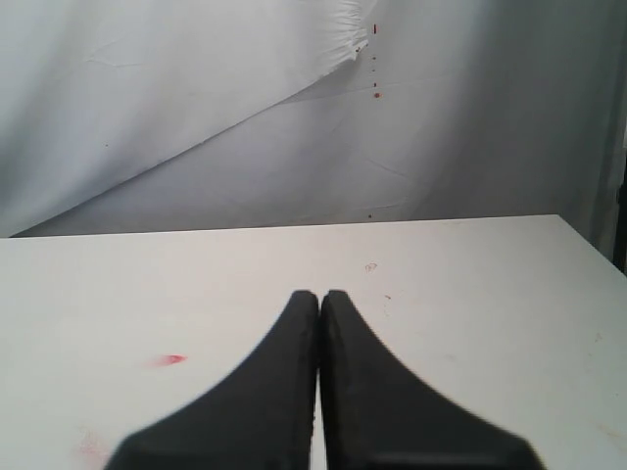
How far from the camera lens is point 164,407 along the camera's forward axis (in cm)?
40.2

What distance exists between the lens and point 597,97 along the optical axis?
0.863 metres

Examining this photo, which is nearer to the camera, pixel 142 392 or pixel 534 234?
pixel 142 392

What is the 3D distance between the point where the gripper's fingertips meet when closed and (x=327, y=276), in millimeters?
456

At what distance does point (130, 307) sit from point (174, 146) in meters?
0.427

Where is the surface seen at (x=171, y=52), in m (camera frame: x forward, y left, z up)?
(0.823, 0.238, 0.276)

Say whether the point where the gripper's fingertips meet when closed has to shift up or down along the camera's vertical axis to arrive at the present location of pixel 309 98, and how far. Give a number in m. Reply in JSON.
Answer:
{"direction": "up", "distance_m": 0.244}

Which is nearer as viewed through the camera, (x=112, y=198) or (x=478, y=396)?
(x=478, y=396)

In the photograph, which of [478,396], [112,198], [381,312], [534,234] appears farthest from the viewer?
[112,198]

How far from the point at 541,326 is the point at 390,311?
14.3cm

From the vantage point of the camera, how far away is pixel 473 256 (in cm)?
59.8

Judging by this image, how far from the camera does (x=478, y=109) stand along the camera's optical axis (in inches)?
34.65

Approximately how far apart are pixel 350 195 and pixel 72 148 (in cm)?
52.1

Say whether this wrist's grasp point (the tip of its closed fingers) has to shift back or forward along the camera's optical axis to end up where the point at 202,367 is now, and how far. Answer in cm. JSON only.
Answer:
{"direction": "forward", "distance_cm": 32.3}

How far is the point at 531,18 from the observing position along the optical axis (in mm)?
812

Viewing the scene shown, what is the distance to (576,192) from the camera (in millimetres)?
943

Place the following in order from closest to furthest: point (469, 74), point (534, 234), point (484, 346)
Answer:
point (484, 346) → point (534, 234) → point (469, 74)

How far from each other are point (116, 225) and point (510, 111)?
78.4 centimetres

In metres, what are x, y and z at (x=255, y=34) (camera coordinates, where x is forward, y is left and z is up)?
(0.818, 0.096, 0.304)

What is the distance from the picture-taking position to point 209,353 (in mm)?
460

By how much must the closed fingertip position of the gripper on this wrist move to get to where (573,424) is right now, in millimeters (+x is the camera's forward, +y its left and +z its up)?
(243, -193, -122)

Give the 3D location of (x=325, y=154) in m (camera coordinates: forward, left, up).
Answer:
(0.916, -0.025, 0.116)

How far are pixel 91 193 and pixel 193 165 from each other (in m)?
0.202

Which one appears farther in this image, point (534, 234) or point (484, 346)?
point (534, 234)

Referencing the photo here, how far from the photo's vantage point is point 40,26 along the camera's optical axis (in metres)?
0.794

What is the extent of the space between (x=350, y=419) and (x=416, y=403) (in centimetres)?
1.1

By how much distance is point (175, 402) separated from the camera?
40.6cm
